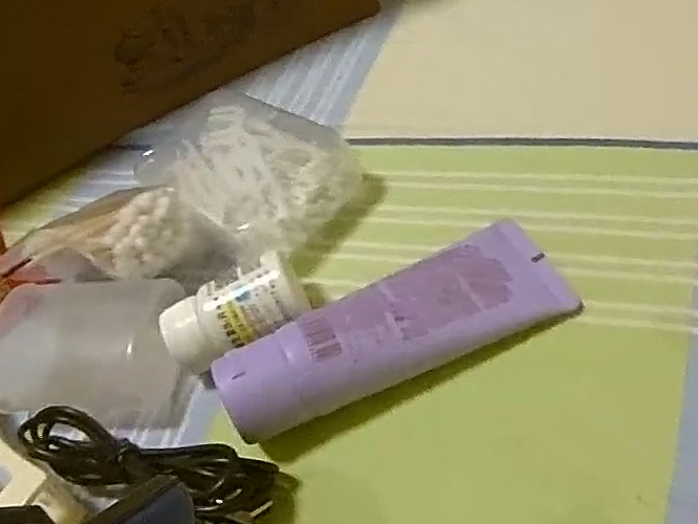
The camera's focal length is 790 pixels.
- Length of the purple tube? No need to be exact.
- about 112mm
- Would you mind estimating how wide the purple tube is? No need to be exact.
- about 32mm
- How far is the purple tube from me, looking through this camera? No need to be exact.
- about 246mm
